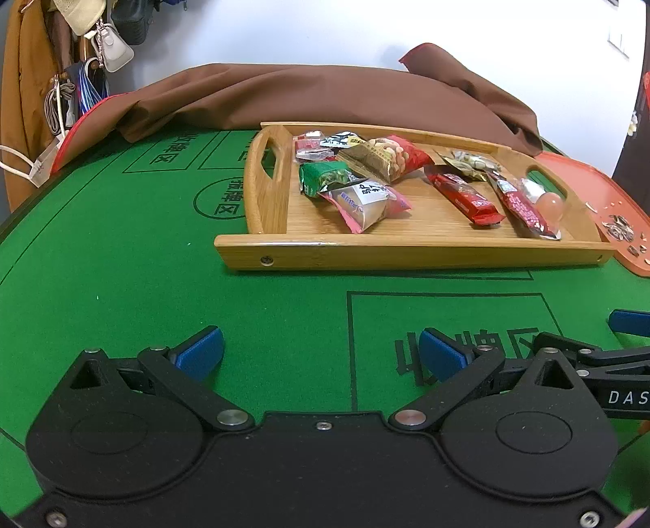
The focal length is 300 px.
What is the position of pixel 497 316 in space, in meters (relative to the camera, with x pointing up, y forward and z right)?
(-0.040, 0.177, 0.116)

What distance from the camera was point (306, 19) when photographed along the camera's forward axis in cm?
69.7

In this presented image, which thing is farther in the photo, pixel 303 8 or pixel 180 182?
pixel 303 8

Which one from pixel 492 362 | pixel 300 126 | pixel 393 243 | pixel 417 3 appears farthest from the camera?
pixel 417 3

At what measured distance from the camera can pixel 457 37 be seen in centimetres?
69.8

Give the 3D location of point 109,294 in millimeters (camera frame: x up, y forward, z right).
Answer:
(-26, 171, -149)

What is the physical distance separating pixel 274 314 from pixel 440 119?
1.325 feet

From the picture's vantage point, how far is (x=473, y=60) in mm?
740

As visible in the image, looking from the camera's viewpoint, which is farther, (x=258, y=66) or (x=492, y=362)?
(x=258, y=66)

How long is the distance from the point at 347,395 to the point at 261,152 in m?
0.206

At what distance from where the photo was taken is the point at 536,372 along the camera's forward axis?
69mm

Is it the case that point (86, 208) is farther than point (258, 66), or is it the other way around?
point (258, 66)

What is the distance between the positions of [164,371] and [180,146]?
1.245 feet

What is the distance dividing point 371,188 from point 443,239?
6.3cm

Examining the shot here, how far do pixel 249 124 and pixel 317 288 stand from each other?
0.325 metres

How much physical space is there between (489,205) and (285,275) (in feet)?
0.598

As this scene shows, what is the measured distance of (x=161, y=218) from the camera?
0.238m

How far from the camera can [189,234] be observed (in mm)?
224

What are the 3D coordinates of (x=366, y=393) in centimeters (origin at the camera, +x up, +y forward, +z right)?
(-6.7, 13.7, 2.1)

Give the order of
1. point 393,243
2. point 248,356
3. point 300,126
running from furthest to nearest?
1. point 300,126
2. point 393,243
3. point 248,356

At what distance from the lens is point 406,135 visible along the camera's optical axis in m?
0.377

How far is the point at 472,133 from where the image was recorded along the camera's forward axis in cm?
41.0

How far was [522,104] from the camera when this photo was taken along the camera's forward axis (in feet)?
1.567
